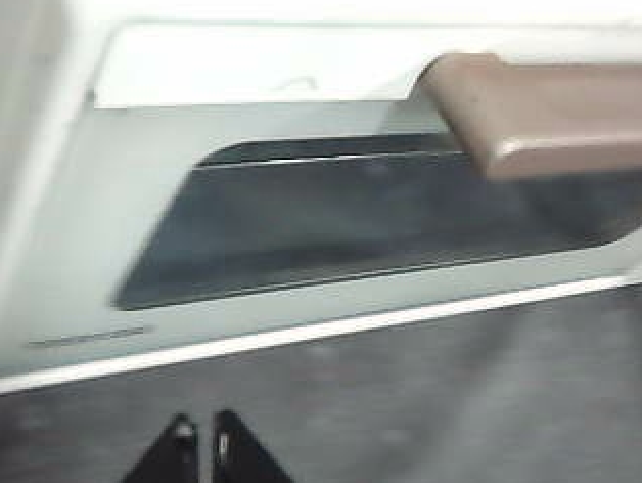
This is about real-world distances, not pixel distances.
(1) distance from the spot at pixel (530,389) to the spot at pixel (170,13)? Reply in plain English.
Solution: They're about 0.318 m apart.
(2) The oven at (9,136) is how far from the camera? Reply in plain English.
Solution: Around 0.184 m.
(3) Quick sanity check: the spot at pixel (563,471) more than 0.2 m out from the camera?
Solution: Yes.
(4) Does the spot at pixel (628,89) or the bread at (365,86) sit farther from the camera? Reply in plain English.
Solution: I don't see the bread anywhere in the frame.
